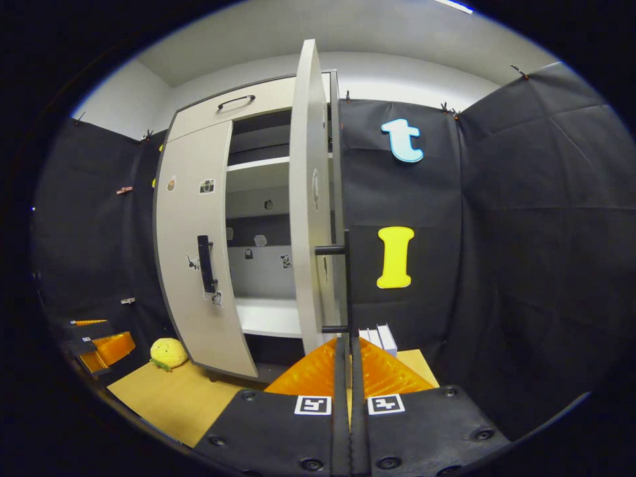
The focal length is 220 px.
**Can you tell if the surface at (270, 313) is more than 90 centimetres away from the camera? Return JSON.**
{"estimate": false}

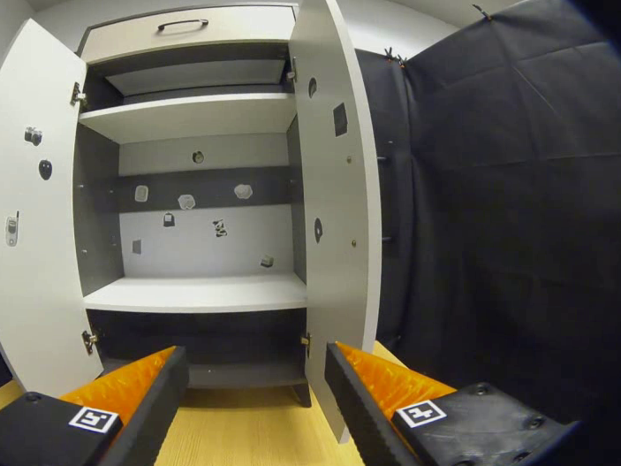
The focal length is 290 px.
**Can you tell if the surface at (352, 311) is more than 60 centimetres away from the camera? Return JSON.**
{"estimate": false}

